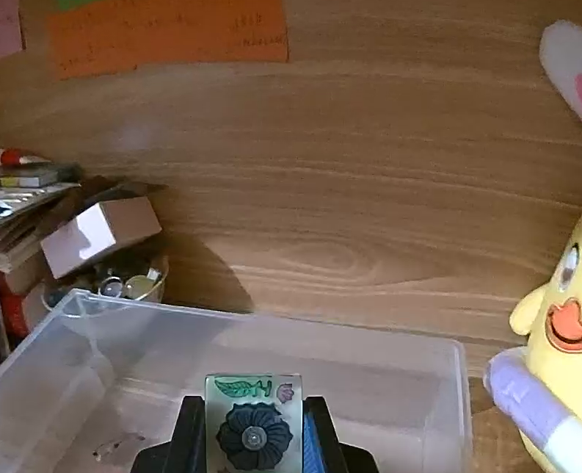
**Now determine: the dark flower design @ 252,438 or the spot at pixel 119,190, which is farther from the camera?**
It's the spot at pixel 119,190.

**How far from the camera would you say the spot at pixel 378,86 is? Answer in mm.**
Approximately 288 millimeters.

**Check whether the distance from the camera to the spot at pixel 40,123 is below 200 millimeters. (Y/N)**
N

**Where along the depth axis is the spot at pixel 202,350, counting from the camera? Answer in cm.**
The spot at pixel 202,350 sits about 28.1 centimeters away.

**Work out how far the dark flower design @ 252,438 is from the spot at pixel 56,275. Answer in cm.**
approx 28.1 centimeters

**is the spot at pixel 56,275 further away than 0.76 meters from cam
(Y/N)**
N

